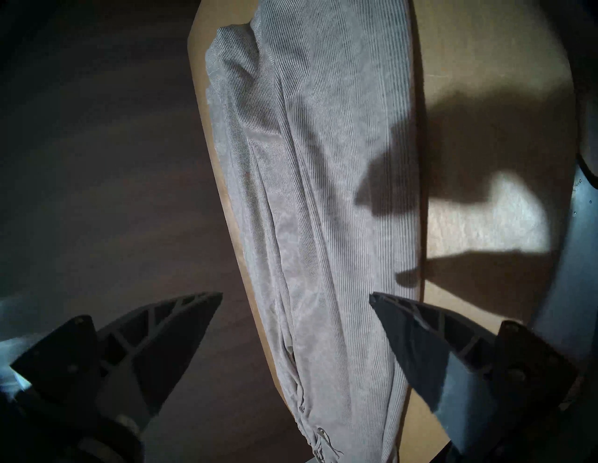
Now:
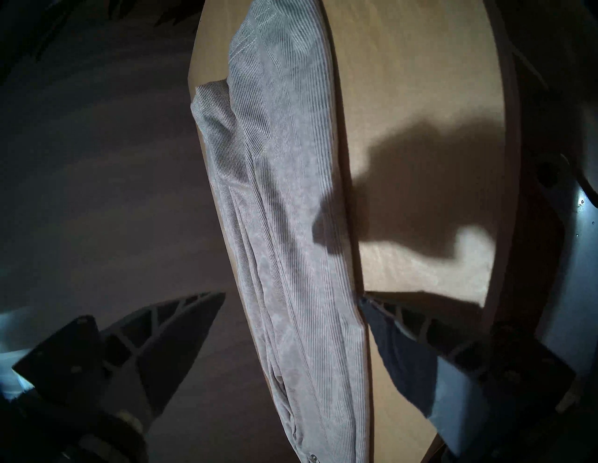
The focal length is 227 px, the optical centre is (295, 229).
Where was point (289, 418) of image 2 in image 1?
[295, 390]
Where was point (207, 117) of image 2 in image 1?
[227, 60]
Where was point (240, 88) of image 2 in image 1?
[276, 23]
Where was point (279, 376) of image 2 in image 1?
[290, 346]
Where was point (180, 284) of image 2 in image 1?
[175, 262]
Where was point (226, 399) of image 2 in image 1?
[222, 377]
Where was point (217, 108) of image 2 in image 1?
[239, 51]
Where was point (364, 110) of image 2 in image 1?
[444, 30]
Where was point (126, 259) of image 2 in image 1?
[118, 237]
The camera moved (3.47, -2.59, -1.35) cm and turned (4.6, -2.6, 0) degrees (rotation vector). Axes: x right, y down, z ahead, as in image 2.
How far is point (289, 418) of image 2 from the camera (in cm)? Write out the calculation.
Match in image 1: (295, 390)
Lens distortion: too large to triangulate
Estimated depth ≈ 45.1 cm
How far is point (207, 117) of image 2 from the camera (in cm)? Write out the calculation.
Match in image 1: (227, 60)
Lens distortion: too large to triangulate
Estimated depth ≈ 21.5 cm
